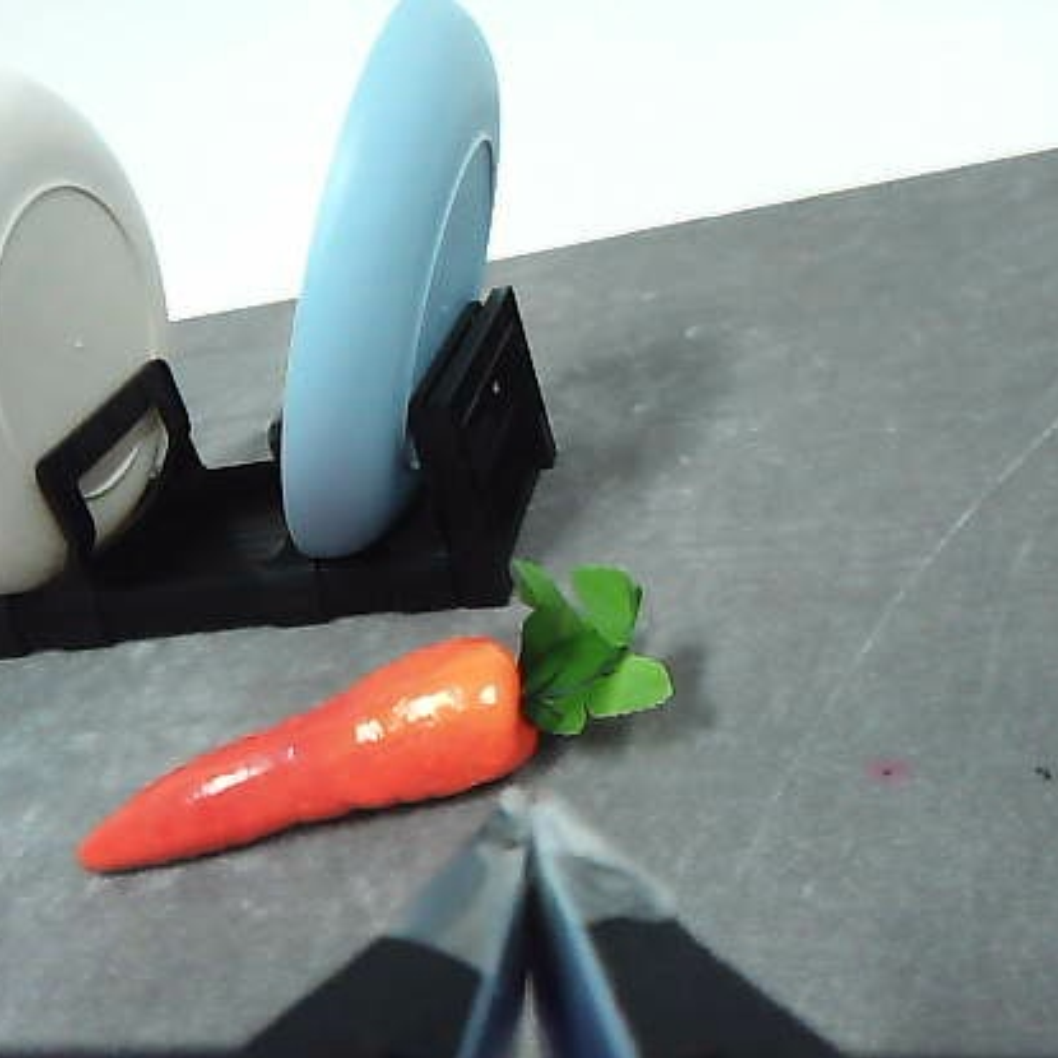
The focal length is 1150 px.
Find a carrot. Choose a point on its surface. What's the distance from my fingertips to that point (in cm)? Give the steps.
Where the fingertips would meet: pixel (531, 829), depth ≈ 13.4 cm
Carrot: pixel (322, 755), depth ≈ 32.1 cm
Ahead = object depth − fingertip depth = 32.1 − 13.4 = 18.7 cm
Right of the fingertips ≈ -5.9 cm
Down from the fingertips ≈ 1.5 cm
Total distance = √(ahead² + right² + down²) = √(18.7² + (-5.9)² + 1.5²) = 19.7 cm
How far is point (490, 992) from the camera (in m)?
0.096
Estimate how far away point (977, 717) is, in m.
0.309
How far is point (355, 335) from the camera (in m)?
0.337
